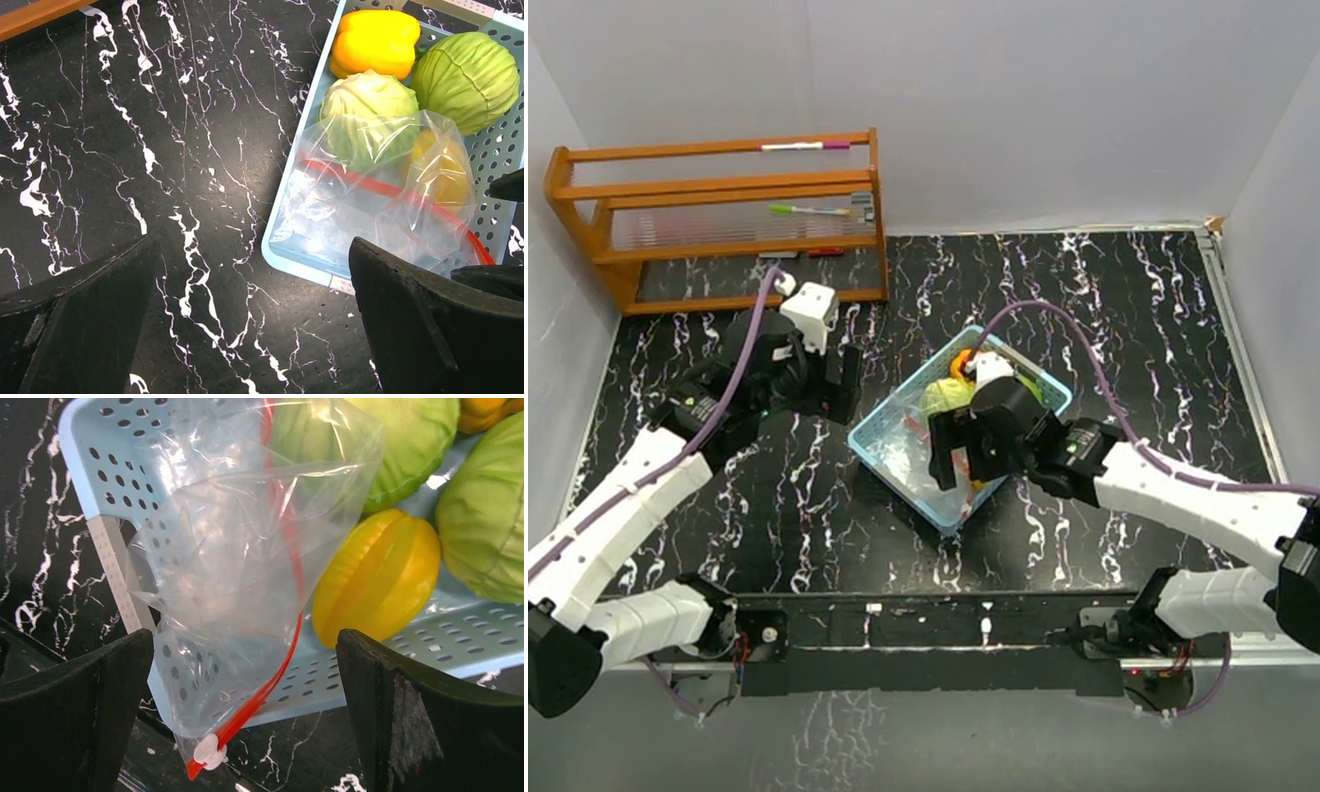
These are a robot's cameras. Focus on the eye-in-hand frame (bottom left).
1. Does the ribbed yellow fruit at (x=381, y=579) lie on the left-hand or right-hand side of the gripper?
right
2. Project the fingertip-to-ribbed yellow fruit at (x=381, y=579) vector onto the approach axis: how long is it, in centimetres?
4.4
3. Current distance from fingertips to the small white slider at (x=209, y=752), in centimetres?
6.6
